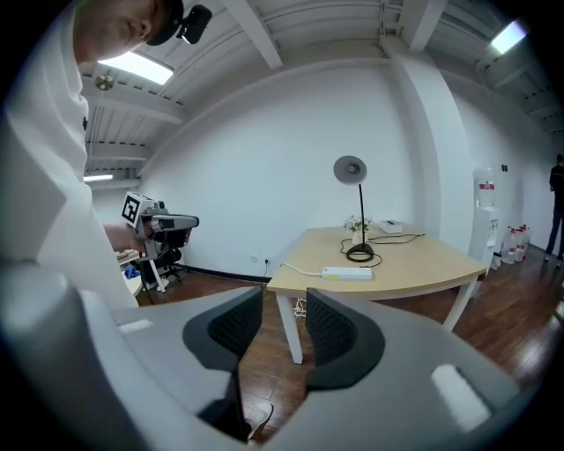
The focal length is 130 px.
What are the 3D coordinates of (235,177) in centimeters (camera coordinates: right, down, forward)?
(-57.7, -56.3, 154.2)

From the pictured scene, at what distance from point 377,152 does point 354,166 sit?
0.859 meters

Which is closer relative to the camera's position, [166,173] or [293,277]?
[293,277]

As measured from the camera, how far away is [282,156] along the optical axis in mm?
1316

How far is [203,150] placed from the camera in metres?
1.633

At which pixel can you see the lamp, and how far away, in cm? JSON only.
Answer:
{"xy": [352, 170], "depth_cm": 53.3}

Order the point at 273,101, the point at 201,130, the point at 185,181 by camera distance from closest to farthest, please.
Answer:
the point at 273,101 → the point at 201,130 → the point at 185,181

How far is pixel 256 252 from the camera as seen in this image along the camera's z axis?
1671 millimetres

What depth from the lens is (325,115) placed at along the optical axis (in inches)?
42.56

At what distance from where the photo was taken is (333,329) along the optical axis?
0.067m

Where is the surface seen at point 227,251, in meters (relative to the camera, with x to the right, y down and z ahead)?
(-0.802, 0.419, 1.845)

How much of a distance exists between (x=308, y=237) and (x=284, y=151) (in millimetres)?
914

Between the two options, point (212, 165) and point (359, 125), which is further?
point (212, 165)

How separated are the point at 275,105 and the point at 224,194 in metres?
1.250

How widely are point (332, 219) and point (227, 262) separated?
1.600 meters

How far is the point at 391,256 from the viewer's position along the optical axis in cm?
54.9

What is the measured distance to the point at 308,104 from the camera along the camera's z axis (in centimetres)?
109.8

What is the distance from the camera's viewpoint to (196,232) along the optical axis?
200.2 centimetres
